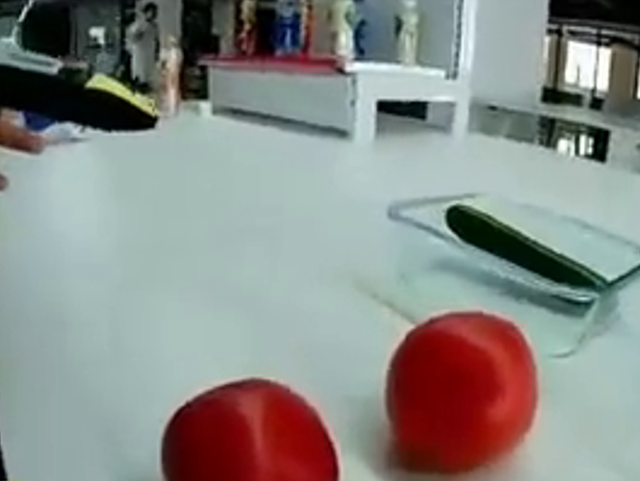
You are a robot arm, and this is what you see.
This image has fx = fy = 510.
Which is nearest the camera out of point <580, 431> and point <235, 90>?
A. point <580, 431>
B. point <235, 90>
-> A. point <580, 431>
Measure the straight-line distance from point <324, 102> to point <402, 126>.
A. 0.224 m
B. 0.158 m
C. 0.317 m
-> C. 0.317 m
For this image, determine the depth of point <324, 102>.
A. 1.903 m
B. 1.120 m
-> B. 1.120 m
